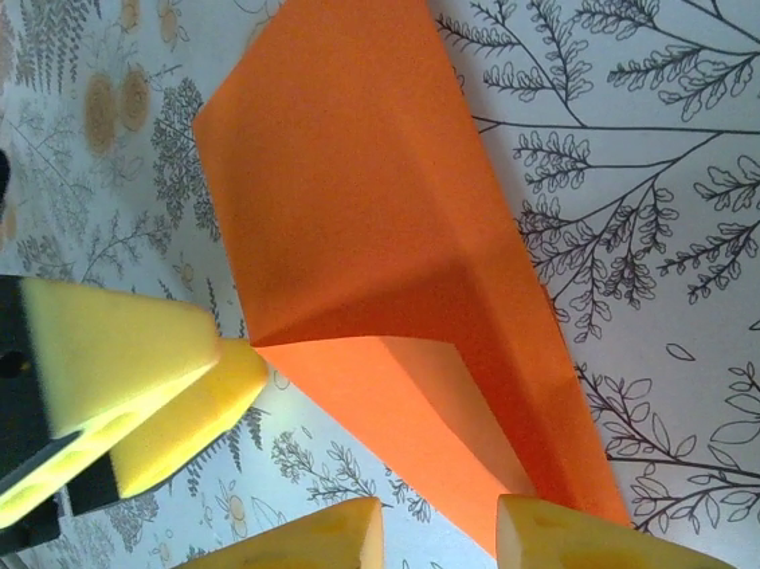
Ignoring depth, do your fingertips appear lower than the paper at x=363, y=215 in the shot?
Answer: Yes.
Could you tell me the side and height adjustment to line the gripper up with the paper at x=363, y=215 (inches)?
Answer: Left: 0.8 inches, then up: 1.4 inches.
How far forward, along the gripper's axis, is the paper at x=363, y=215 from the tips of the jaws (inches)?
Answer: 3.1 inches.
